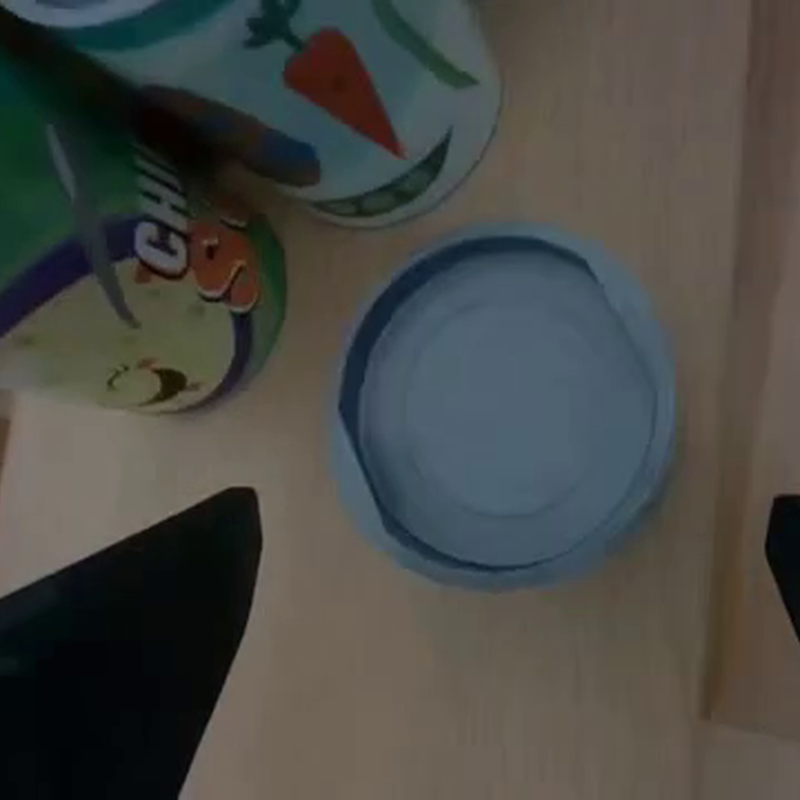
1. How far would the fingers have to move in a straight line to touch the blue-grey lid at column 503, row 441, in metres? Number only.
0.022
